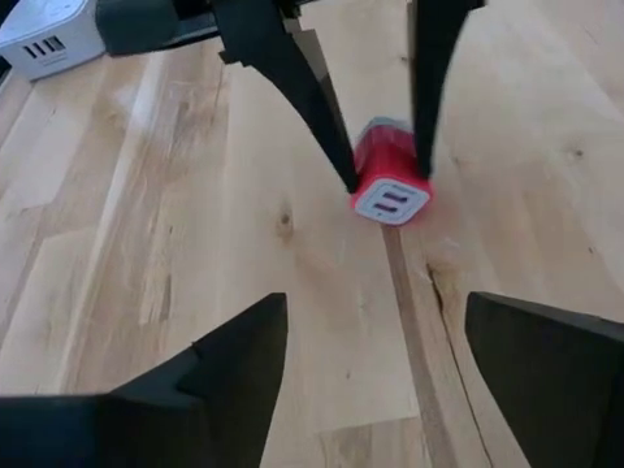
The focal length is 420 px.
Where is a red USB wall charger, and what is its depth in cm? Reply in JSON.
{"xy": [386, 169], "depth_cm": 18.5}
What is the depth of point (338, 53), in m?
0.310
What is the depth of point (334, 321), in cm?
19.1
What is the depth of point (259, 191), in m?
0.251
